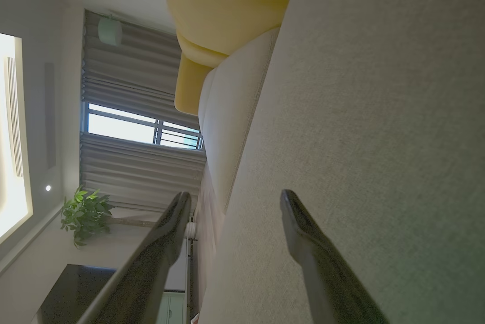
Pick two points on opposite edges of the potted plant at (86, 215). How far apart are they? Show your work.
Real size ≈ 68.4 cm
Edges: (75, 192), (96, 234)
Apparent size = √((96 - 75)² + (234 - 192)²) = 47 px
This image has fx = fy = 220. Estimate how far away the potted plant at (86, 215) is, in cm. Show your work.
Distance = focal length × real size / apparent size = 220 × 68.4 / 47 = 320.2 cm
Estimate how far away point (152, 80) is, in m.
3.355
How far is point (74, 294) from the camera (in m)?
2.368
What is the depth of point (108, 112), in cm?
358.9
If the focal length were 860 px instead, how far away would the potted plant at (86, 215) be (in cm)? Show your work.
Distance = focal length × real size / apparent size = 860 × 68.4 / 47 = 1251.6 cm
